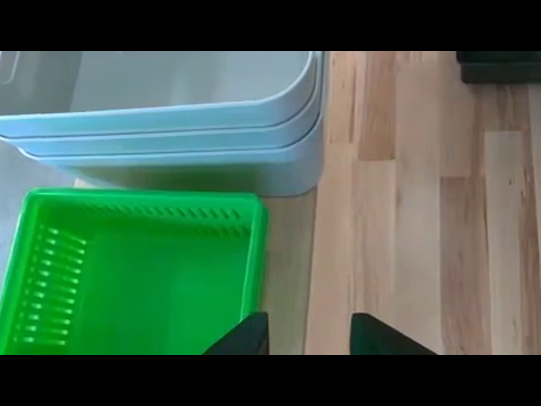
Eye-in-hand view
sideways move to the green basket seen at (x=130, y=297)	115 mm left.
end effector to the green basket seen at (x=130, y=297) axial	181 mm.
